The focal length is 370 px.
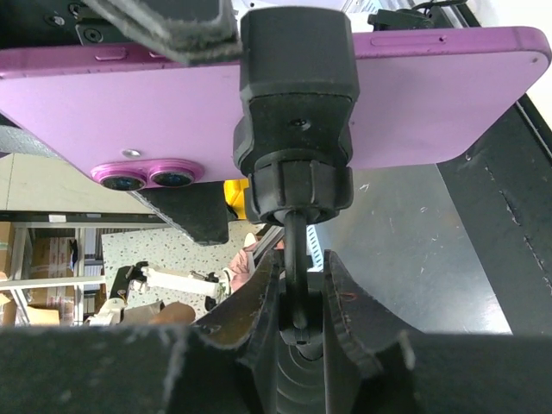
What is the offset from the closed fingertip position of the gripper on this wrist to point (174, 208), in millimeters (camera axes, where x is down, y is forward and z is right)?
(-19, 23, -58)

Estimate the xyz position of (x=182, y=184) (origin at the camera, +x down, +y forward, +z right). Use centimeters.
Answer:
(-0.9, 15.7, -3.8)

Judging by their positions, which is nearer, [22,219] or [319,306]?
[319,306]

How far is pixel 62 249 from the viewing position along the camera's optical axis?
2941 mm

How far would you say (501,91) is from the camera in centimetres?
11.1

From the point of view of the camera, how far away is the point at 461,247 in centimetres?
47.6

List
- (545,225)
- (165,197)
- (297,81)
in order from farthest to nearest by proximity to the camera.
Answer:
(545,225) → (165,197) → (297,81)

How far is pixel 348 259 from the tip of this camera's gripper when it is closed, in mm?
575

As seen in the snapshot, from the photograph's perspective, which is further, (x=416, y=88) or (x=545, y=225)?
(x=545, y=225)

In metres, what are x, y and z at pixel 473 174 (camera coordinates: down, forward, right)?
(-0.042, 0.462, 0.258)

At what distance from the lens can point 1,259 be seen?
264.9 cm

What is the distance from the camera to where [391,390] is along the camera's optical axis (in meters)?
0.040

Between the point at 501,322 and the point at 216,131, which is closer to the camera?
the point at 216,131

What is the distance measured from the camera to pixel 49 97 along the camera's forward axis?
101 millimetres

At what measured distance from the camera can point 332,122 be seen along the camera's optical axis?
92mm

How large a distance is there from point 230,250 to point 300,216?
262.6 centimetres

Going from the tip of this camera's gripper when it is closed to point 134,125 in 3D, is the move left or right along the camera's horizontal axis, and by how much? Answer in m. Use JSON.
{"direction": "left", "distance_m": 0.055}

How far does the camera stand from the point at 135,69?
93 millimetres

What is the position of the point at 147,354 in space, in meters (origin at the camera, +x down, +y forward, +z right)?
(0.013, 0.033, -0.011)

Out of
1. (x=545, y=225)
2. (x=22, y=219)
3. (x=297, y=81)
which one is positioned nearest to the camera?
(x=297, y=81)

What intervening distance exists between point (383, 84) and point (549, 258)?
390 mm

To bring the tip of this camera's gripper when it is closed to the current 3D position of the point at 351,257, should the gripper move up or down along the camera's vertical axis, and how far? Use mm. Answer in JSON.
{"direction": "down", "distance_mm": 77}

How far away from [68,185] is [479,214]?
2.944 metres

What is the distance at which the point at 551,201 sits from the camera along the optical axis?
1.230 ft

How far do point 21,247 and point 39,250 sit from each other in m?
0.141

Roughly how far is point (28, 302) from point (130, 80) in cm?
335.2

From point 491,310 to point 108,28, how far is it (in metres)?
0.478
